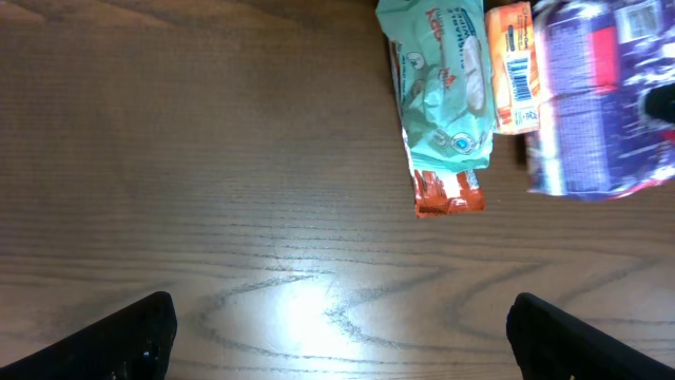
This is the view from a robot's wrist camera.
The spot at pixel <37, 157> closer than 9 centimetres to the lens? Nope
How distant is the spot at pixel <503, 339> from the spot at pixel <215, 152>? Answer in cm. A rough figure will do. The straight-line distance between the spot at pixel <215, 152> and the spot at pixel <503, 339> is 29 centimetres.
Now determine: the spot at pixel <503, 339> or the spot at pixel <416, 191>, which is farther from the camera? Depth comparison of the spot at pixel <503, 339> and the spot at pixel <416, 191>: the farther is the spot at pixel <503, 339>.
